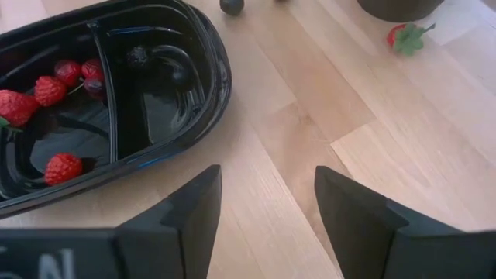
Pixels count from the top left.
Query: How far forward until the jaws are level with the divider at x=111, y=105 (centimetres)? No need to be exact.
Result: 9 cm.
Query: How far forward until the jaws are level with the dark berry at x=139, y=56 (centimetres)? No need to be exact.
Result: 15 cm.
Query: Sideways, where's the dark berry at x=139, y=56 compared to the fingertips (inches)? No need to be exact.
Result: 4 in to the left.
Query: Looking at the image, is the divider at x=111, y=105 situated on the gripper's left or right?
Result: Left.
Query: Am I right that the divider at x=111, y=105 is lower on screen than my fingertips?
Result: No.
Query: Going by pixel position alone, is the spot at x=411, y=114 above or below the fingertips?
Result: Above.
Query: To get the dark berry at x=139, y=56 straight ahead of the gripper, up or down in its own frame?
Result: Up.
